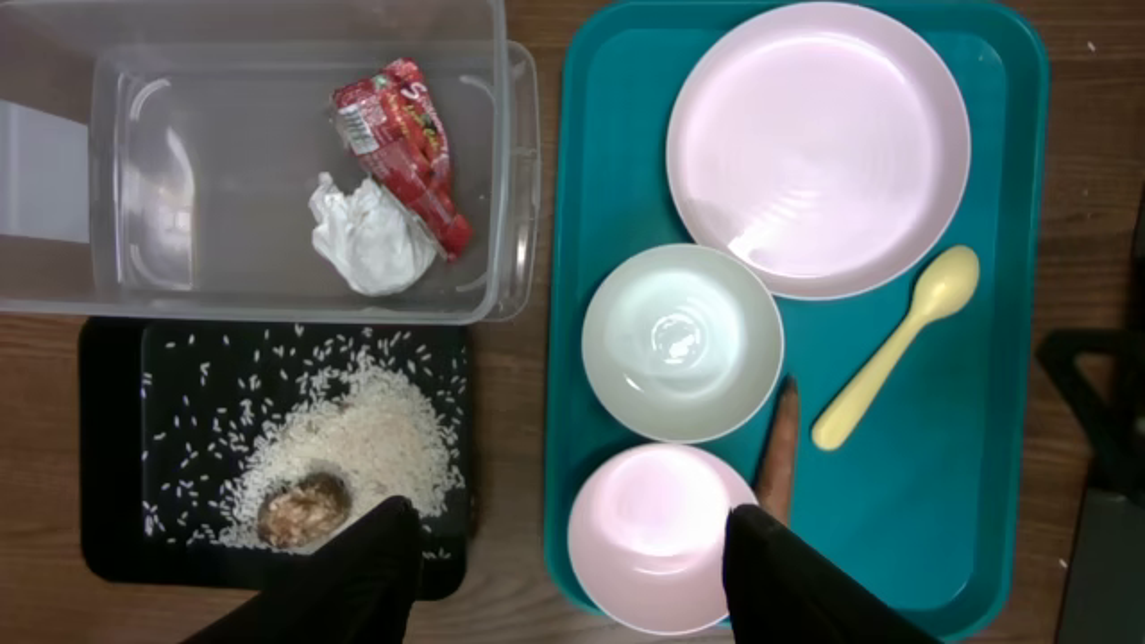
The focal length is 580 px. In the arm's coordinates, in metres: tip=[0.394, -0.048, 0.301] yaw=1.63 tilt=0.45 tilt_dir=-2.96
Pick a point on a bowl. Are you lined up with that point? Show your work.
Bowl: at (682, 338)
Going straight down, the gripper lands at: (597, 373)
Offset right in the image ≈ 0.055 m
Offset up in the image ≈ 0.020 m
Image right, in the arm's axes = (cos(yaw), sin(yaw)) = (cos(1.63), sin(1.63)) = (-0.059, 0.998)
Image up, in the arm's axes = (-sin(yaw), cos(yaw)) = (-0.998, -0.059)
Move = offset right * image right + offset up * image up = 0.055 * (-0.059, 0.998) + 0.020 * (-0.998, -0.059) = (-0.023, 0.054) m
New position = tip + move = (0.394, -0.048) + (-0.023, 0.054) = (0.371, 0.006) m
Length of the move = sqrt((-0.023)^2 + 0.054^2) = 0.059 m
Lined up (within 0.02 m)? 0.059 >= 0.02, so no
